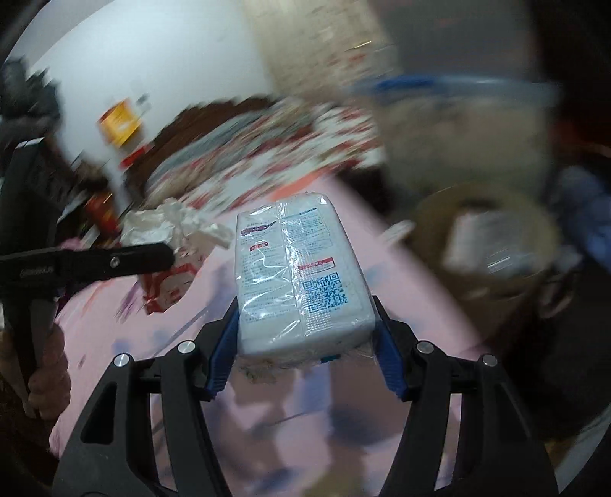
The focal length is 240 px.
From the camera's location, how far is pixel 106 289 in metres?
0.465

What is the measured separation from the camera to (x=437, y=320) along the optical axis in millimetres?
165

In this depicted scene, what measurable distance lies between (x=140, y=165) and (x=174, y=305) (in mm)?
2336

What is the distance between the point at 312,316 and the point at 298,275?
22mm

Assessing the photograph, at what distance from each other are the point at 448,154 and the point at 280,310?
422mm

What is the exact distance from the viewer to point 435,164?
1.311 ft

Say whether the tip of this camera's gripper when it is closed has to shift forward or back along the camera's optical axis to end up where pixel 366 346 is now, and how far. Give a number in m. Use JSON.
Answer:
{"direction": "back", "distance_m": 0.027}

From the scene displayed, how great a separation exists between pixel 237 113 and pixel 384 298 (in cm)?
248.1

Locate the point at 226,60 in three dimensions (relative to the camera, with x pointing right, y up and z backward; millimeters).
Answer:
(-826, 1945, -1812)

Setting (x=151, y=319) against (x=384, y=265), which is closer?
(x=384, y=265)

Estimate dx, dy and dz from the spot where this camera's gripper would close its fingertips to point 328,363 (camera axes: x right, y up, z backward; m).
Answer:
(0.018, -0.060, -0.046)

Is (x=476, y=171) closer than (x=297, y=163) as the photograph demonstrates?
Yes

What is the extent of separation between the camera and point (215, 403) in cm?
16.7

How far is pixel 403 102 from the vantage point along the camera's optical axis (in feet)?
1.216

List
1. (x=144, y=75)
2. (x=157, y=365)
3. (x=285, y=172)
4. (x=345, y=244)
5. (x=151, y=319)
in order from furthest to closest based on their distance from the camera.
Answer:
(x=144, y=75)
(x=285, y=172)
(x=151, y=319)
(x=345, y=244)
(x=157, y=365)

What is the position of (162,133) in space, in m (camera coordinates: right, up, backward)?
(-1.432, 1.128, -1.846)

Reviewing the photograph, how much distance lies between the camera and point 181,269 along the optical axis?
15.3cm

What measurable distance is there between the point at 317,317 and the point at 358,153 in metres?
0.793

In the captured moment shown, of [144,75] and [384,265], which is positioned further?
[144,75]

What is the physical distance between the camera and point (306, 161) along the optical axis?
0.923 m

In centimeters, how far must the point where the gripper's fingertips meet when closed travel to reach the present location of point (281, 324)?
3.3

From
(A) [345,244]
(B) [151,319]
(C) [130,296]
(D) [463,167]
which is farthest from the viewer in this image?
(C) [130,296]

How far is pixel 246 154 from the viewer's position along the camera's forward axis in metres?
1.454

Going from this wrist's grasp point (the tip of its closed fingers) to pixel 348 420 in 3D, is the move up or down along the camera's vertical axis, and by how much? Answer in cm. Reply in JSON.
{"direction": "down", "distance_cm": 8.7}

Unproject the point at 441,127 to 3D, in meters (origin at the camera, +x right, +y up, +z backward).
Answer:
(0.244, 0.210, -0.330)

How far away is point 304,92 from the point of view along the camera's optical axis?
1.743m

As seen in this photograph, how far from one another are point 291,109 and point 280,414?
5.491 feet
